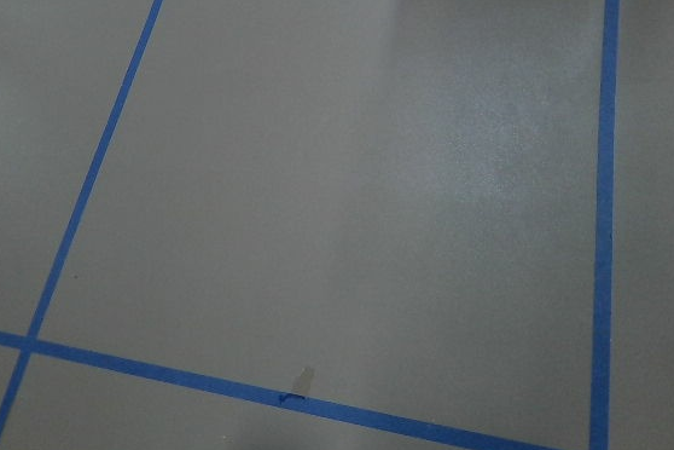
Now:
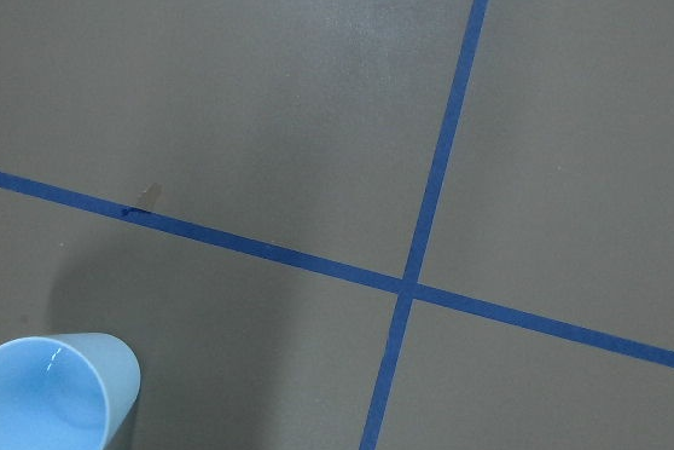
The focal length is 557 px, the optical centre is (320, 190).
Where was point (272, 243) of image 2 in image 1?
[433, 423]
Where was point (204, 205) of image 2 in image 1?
[358, 385]
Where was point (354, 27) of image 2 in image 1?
[482, 192]
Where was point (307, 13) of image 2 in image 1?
[434, 187]
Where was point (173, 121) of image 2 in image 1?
[320, 303]
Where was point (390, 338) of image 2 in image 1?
out of view
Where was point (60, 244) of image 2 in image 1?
[222, 439]
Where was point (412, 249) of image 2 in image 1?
[592, 418]
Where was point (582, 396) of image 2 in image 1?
out of view
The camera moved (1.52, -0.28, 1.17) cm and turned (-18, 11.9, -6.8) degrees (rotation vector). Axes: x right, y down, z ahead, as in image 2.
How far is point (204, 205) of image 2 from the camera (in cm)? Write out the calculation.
In image 1: (358, 385)
Lens distortion: small
With the camera's turn undone = (358, 385) rotated by (18, -11.9, 6.8) degrees = (230, 200)
Disparity in x = 230 - 204 = 26 px
Pixels from centre = 230 - 320 = -90 px
Depth = (focal length · move right - pixels from centre · move ahead) / disparity = (557 · 1.52 - (-90) · 1.17) / 26 = (846.64 - (-105.3)) / 26 = 951.94 / 26 = 36.6 cm
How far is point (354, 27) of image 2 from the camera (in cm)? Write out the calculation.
In image 1: (482, 192)
Lens distortion: small
With the camera's turn undone = (482, 192) rotated by (18, -11.9, 6.8) degrees = (375, 27)
Disparity in x = 375 - 354 = 21 px
Pixels from centre = 375 - 320 = 55 px
Depth = (focal length · move right - pixels from centre · move ahead) / disparity = (557 · 1.52 - 55 · 1.17) / 21 = (846.64 - 64.35) / 21 = 782.29 / 21 = 37.3 cm
